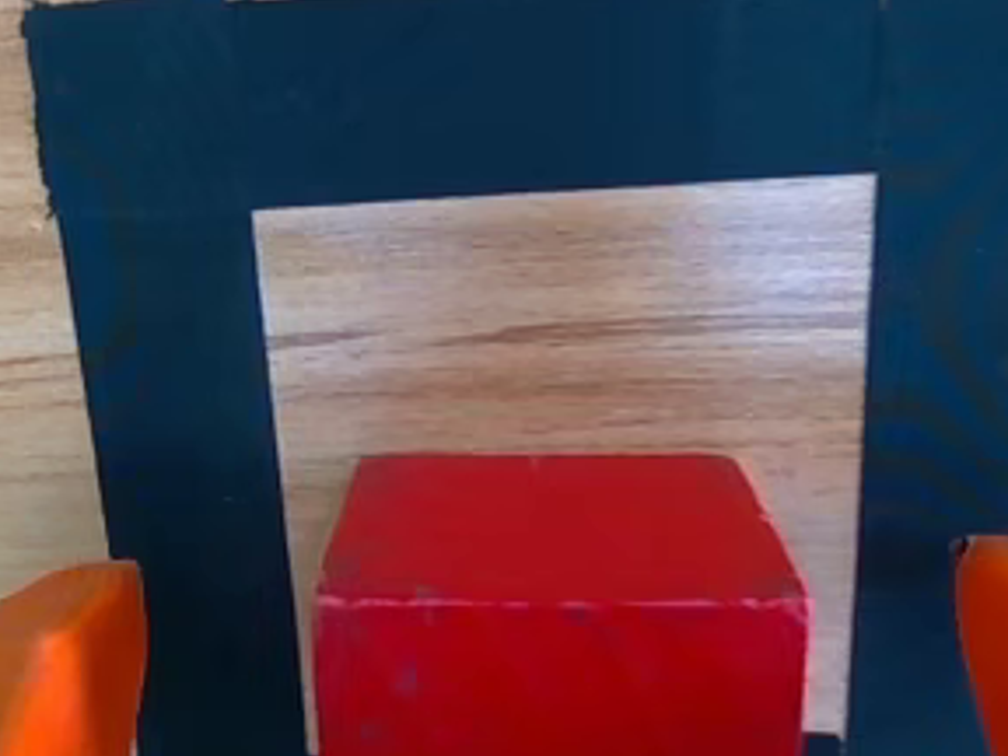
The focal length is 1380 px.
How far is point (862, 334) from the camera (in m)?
0.14
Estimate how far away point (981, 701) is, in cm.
14.3
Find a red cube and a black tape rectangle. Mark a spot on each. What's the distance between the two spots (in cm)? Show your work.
Red cube: at (565, 687), depth: about 11.8 cm
Black tape rectangle: at (565, 75), depth: about 13.4 cm
Difference in the image plane: about 5.8 cm
Depth difference = 13.4 - 11.8 = 1.6 cm
Distance = sqrt(difference in the image plane^2 + depth difference^2) = sqrt(5.8^2 + 1.6^2) = 6.0 cm
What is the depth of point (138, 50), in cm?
13.4
